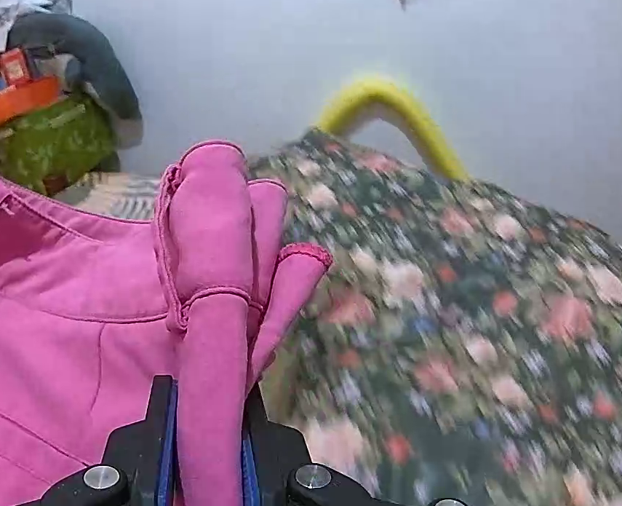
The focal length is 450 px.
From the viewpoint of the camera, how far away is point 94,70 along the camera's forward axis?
1255 mm

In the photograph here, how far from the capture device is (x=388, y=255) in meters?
0.53

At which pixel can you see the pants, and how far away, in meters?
[38,368], 0.144 meters

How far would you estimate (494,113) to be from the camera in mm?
1193

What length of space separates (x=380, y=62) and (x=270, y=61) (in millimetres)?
328

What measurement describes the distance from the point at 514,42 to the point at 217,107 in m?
0.96

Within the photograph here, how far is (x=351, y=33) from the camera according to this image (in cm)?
117.5

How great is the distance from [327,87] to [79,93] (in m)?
0.82

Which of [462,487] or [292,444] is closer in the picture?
[292,444]

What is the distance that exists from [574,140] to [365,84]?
662 millimetres

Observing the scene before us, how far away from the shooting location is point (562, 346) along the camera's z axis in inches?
15.73

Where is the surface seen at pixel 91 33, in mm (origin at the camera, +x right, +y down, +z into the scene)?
(-665, -733, 1202)

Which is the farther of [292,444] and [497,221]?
[497,221]

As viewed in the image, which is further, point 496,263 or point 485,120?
point 485,120

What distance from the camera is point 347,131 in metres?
1.33

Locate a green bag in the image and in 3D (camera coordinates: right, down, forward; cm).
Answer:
(38, 140), at (-81.2, -36.4, 116.0)

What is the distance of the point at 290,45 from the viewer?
1233 millimetres

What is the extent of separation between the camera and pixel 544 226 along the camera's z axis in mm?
536

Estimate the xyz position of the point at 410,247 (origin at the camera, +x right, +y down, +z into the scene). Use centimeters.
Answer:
(12.4, -0.8, 54.6)

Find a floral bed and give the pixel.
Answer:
(503,346)
